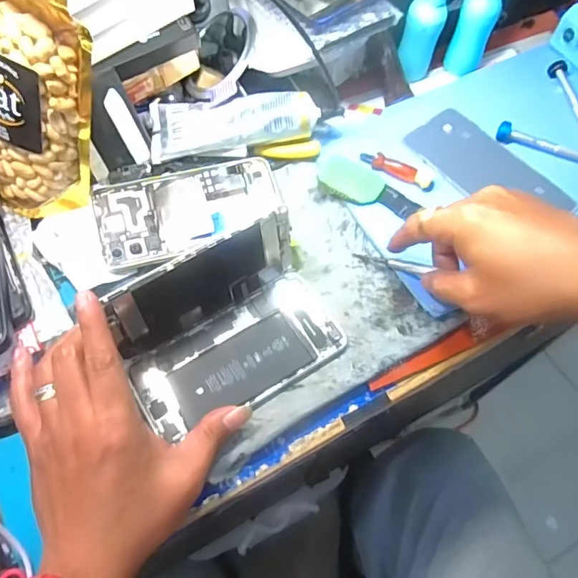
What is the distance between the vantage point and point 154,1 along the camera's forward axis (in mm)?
413

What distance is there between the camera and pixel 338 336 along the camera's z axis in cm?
39.5

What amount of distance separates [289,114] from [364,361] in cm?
21.8

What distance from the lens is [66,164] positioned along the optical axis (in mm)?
386

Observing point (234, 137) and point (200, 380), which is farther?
point (234, 137)

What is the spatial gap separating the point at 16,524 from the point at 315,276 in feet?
0.914

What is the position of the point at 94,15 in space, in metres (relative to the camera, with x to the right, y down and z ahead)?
(-0.153, -0.214, 0.392)

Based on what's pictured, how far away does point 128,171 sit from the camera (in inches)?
17.75

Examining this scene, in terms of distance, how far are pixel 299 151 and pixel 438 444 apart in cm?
37.8

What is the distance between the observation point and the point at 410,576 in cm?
56.6

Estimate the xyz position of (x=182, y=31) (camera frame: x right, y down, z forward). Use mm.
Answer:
(-92, -219, 432)

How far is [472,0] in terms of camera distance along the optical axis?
18.93 inches

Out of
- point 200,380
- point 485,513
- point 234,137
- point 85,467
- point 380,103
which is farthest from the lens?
point 485,513

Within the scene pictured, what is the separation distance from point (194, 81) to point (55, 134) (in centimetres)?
16.3

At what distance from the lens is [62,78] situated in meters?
0.333

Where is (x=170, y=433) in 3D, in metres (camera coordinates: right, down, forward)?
(-0.084, 0.101, 0.355)

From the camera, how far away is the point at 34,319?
0.363m

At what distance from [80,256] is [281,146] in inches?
7.79

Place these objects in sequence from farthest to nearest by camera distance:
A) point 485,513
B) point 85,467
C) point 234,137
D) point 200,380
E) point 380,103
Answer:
1. point 485,513
2. point 380,103
3. point 234,137
4. point 200,380
5. point 85,467

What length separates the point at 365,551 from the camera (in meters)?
0.645

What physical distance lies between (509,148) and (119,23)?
0.359 metres

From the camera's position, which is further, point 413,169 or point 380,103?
point 380,103

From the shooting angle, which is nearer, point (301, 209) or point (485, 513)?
point (301, 209)
